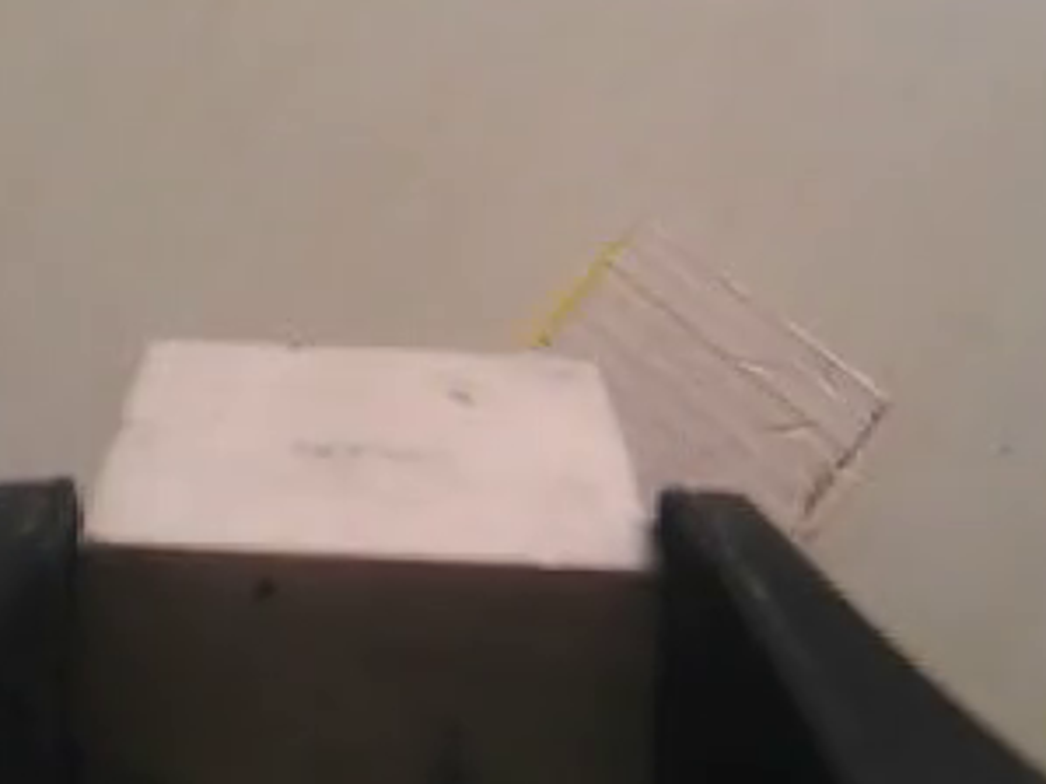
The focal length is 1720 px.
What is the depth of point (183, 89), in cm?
50.3
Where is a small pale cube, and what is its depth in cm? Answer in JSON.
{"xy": [365, 617], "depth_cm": 9.8}
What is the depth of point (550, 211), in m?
0.484
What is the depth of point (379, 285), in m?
0.480
